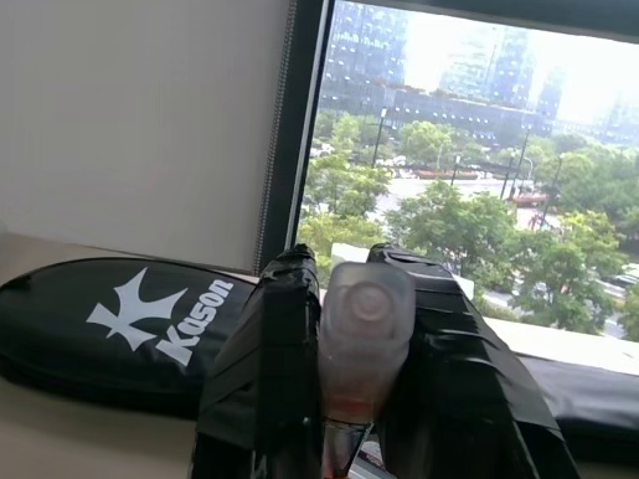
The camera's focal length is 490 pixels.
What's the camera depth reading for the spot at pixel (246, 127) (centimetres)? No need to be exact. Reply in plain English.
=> I'd say 66cm.
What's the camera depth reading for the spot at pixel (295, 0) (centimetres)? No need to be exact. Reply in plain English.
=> I'd say 61cm.
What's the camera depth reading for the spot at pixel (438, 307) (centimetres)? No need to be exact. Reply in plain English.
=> I'd say 7cm.
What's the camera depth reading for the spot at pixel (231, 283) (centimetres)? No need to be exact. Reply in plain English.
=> I'd say 46cm.
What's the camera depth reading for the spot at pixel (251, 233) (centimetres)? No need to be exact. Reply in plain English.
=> I'd say 68cm.
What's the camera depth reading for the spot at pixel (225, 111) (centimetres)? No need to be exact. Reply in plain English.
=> I'd say 66cm.
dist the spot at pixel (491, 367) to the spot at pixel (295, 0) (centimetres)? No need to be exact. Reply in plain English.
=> They're about 63cm apart.
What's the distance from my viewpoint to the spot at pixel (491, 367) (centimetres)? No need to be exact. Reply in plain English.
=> That's 6cm.
